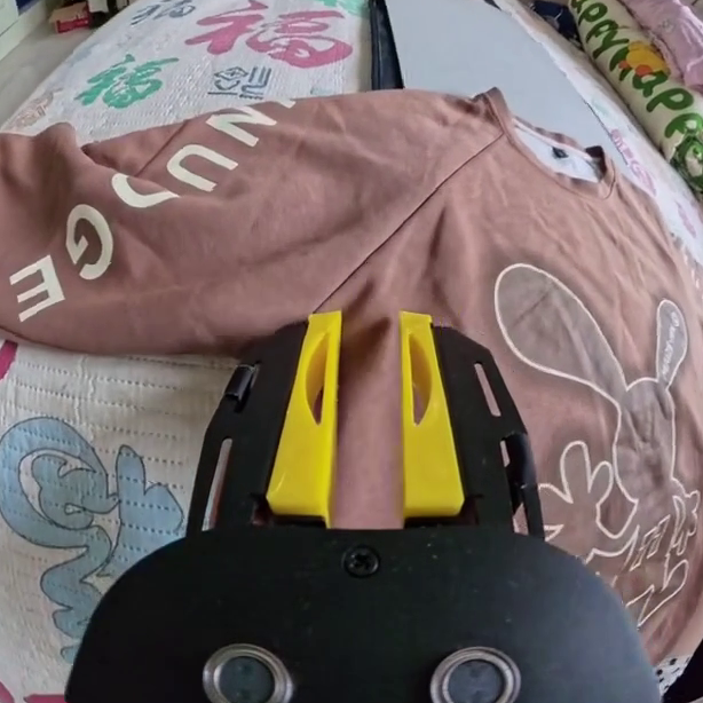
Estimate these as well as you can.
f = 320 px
- range to the shirt @ <458, 230>: 24.4 centimetres.
- closer to viewer the spot at <310, 55> vs the spot at <115, 236>: The spot at <115, 236>.
- distance from camera to the spot at <119, 127>: 21.6 centimetres.
- viewer distance to the spot at <552, 478>: 21.5 centimetres.
- depth at the spot at <595, 284>: 27.9 centimetres.
- lens-to-spot at <301, 229> distance: 21.1 centimetres.
